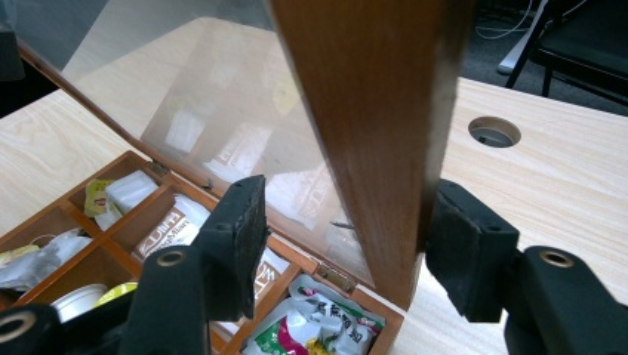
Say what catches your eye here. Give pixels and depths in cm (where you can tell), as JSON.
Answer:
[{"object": "green-and-white foil packet", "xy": [319, 326], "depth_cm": 17.5}, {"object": "post", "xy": [371, 111]}]

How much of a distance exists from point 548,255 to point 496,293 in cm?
1.4

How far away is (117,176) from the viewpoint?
273 mm

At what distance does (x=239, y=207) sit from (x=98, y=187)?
0.241 metres

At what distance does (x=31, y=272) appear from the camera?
208mm

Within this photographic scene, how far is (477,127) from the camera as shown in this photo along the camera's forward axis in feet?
1.119

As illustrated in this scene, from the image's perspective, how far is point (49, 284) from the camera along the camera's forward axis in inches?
7.90

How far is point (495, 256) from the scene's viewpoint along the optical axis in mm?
71

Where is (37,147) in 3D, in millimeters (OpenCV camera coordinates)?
(-330, -38, 383)

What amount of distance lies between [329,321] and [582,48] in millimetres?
968

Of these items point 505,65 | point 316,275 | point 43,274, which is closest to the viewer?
point 316,275

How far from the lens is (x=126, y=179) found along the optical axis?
0.262 m

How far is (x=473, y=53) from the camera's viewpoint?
5.131 ft

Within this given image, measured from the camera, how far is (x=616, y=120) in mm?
327

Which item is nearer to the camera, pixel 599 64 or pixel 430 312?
pixel 430 312

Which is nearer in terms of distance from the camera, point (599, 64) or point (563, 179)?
point (563, 179)

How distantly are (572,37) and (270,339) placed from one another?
3.398 ft

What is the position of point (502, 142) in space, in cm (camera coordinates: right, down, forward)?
(19.1, -3.6, 32.1)
